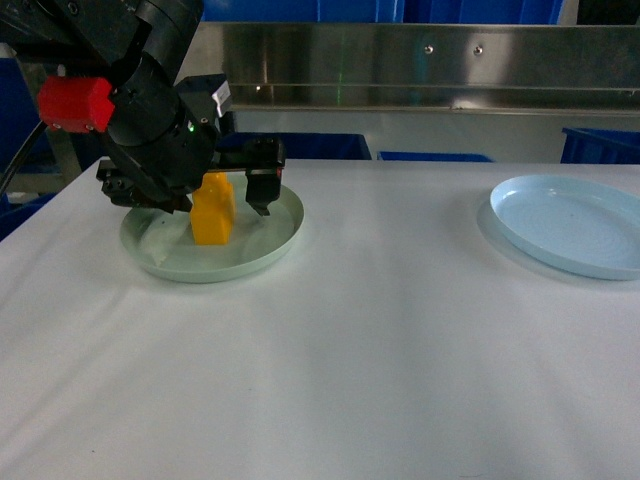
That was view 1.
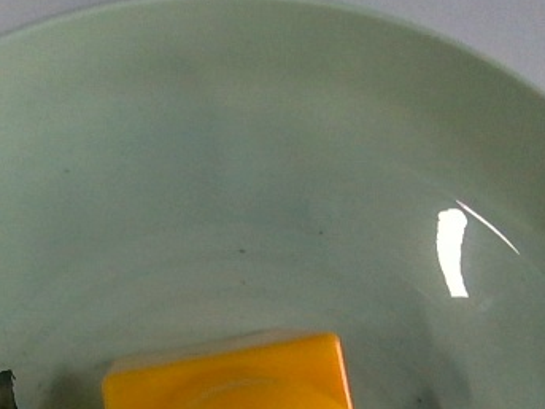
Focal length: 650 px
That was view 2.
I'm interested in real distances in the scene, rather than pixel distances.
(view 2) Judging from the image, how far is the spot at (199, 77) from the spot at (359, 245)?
42 mm
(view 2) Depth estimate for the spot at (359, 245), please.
119 mm
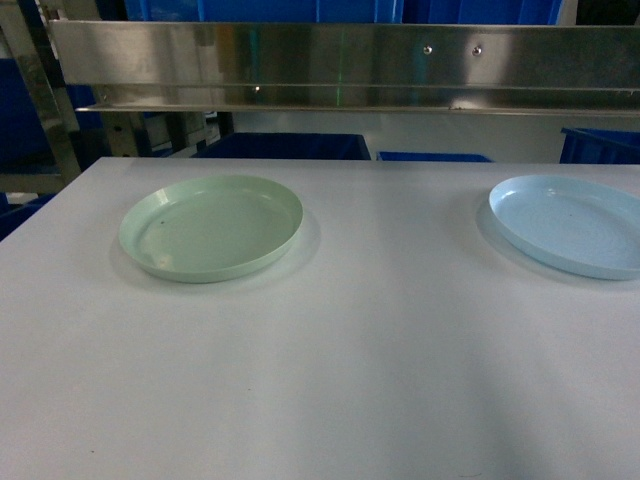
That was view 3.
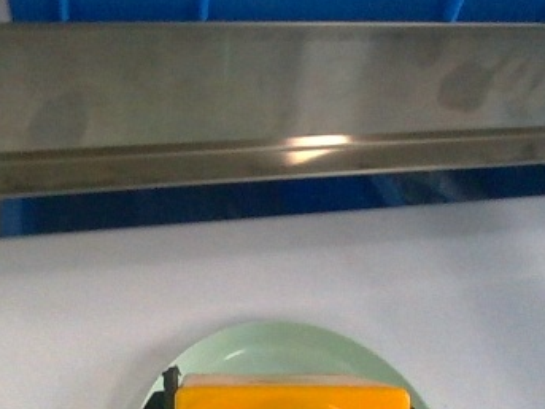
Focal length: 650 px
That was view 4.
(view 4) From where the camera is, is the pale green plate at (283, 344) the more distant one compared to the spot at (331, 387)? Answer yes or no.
yes
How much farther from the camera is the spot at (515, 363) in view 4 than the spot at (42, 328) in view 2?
340 mm
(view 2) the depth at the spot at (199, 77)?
114 mm
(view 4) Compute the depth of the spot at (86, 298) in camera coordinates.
420 mm
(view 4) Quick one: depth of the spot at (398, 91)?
392 mm
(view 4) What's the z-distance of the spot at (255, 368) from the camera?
394 mm
